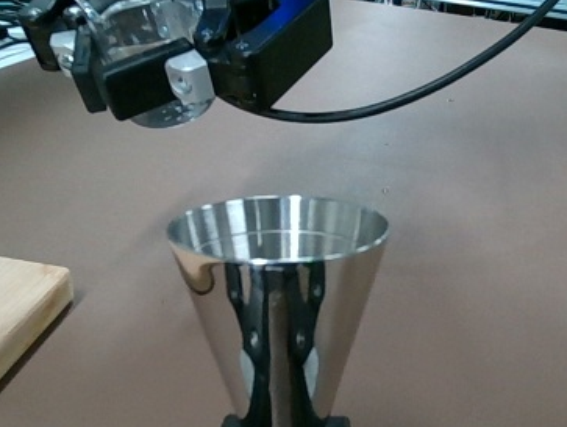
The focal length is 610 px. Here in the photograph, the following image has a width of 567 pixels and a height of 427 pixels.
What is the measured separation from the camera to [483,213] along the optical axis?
17.02 inches

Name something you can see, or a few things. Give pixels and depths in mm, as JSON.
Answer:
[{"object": "jigger", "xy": [275, 287], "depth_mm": 115}, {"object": "tumbler", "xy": [135, 16], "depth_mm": 237}]

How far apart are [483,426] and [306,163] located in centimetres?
28.1

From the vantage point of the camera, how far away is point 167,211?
0.409m

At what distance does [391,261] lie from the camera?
1.213 feet

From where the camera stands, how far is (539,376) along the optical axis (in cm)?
28.5

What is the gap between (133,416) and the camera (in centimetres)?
25.4

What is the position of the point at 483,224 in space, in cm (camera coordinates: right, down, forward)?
(14.1, 0.8, 41.8)

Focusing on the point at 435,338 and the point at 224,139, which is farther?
the point at 224,139

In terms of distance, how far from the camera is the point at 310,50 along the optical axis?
26.1 centimetres

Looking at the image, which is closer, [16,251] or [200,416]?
[200,416]

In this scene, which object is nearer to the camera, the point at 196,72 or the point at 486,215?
the point at 196,72

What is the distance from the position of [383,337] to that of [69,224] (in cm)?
20.9

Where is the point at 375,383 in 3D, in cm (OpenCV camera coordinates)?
(4.3, 7.9, 27.6)

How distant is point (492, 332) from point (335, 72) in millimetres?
492

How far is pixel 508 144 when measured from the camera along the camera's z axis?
560 millimetres

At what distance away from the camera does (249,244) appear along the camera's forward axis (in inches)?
6.04

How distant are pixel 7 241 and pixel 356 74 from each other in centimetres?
49.0
